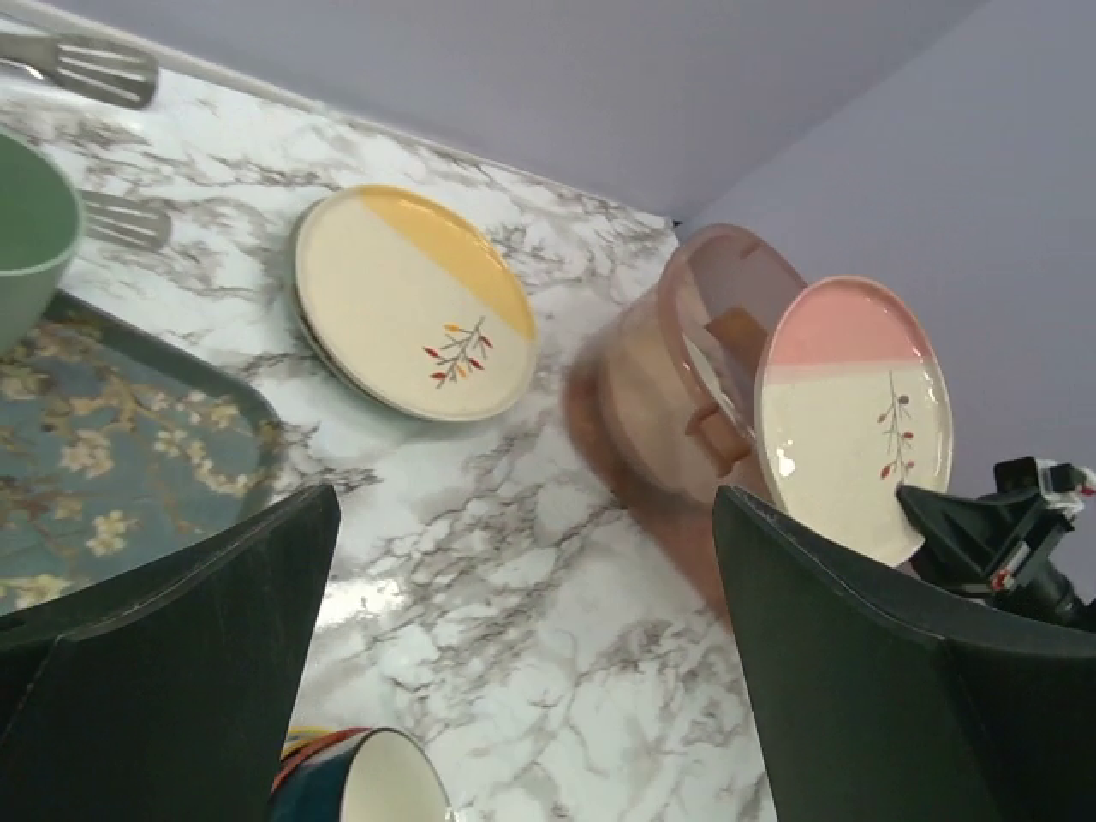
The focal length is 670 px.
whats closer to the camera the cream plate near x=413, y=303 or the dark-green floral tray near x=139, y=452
dark-green floral tray
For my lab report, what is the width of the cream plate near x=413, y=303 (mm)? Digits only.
205
